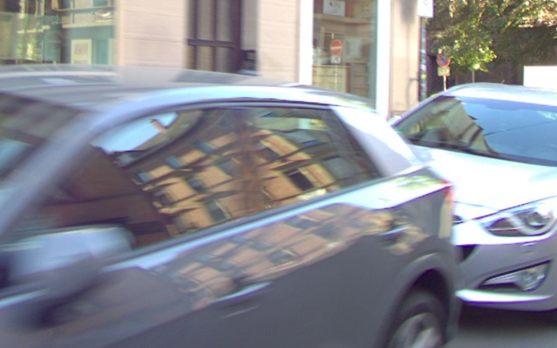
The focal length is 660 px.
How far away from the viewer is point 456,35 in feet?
88.6

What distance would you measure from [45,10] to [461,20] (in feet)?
72.7

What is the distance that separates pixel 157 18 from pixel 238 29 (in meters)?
1.54

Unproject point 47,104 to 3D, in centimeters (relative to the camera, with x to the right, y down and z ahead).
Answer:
(-71, -20, 194)

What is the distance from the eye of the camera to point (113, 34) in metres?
6.16

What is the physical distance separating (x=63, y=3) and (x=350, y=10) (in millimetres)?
5024

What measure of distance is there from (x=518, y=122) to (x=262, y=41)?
284 centimetres

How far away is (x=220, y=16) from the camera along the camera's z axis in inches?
324

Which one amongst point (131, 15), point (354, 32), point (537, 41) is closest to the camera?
point (131, 15)

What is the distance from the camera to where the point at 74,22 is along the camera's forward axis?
6.66m

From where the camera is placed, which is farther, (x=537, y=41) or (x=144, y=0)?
(x=537, y=41)

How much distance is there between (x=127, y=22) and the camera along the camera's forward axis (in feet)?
20.5

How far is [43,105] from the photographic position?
6.09ft

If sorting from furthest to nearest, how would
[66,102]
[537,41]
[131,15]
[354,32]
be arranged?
[537,41] → [354,32] → [131,15] → [66,102]

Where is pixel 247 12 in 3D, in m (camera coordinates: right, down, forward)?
(-0.37, -1.87, 7.88)

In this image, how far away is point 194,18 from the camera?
7.31 m

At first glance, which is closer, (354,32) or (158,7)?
(158,7)

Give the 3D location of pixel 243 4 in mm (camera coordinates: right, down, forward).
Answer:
(-415, -1961, 7868)

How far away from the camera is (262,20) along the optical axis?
7833 mm

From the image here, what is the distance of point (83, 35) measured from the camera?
656 cm

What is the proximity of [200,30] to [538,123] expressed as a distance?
395cm

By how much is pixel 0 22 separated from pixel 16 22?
251 mm
